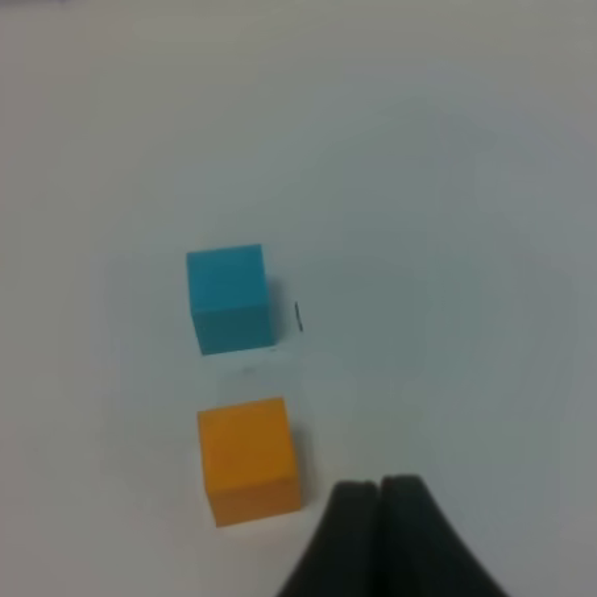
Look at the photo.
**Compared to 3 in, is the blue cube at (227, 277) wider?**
No.

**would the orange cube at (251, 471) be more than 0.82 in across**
Yes.

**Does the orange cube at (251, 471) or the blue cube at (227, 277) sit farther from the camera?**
The blue cube.

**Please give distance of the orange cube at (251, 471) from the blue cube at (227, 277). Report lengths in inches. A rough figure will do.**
My estimate is 4 in.

